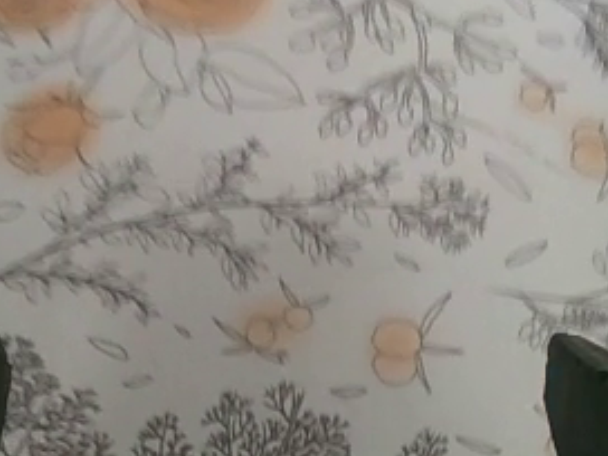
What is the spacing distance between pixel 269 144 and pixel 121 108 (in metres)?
0.036

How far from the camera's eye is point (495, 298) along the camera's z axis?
20.3 cm

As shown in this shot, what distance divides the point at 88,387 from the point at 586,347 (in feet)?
0.345

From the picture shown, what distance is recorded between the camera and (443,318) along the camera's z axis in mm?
200

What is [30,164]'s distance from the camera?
0.198 metres

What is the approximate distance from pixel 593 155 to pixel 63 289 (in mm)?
129

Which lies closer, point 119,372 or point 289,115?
point 119,372

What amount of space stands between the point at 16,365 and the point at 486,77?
0.425ft

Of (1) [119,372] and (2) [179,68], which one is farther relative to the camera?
(2) [179,68]

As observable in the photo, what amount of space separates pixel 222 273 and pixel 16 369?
4.9 centimetres

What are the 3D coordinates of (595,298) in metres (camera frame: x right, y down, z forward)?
(0.067, 0.016, 0.206)

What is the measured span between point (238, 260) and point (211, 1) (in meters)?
0.065

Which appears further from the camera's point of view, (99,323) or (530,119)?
(530,119)

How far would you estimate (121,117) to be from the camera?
0.668 ft

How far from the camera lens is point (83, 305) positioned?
0.627 ft

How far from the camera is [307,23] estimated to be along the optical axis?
215 mm

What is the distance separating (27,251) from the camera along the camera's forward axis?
19.3cm

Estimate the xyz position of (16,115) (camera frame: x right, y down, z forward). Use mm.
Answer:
(-67, -26, 201)

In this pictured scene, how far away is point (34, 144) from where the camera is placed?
0.654 ft

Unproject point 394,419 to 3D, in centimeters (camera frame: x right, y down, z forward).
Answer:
(2.0, 4.2, 19.3)

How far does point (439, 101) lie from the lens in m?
0.214
